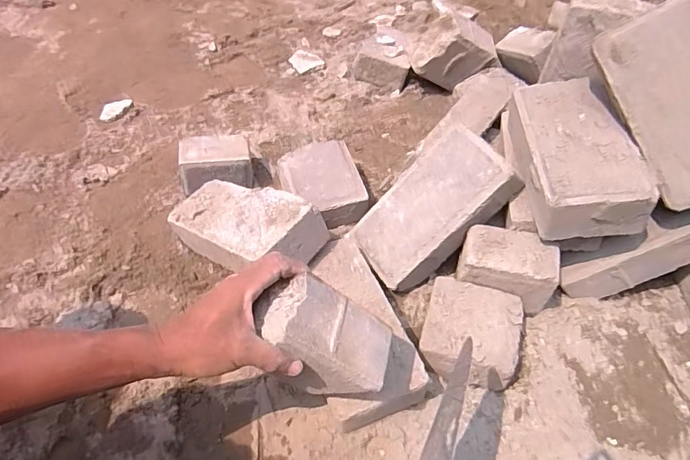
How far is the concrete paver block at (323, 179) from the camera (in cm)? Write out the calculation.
Opposite edges: (310, 143), (347, 225)
True size ≈ 13.4 cm
Size in pixels = √((347 - 310)² + (225 - 143)²) = 90 px
Focal length ≈ 480 px
Distance = focal length · true size / size in pixels = 480 · 13.4 / 90 = 71.5 cm
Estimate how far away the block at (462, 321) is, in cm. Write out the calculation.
Opposite edges: (424, 321), (521, 346)
True size ≈ 11.9 cm
Size in pixels = √((521 - 424)² + (346 - 321)²) = 100 px
Distance = focal length · true size / size in pixels = 480 · 11.9 / 100 = 57.1 cm
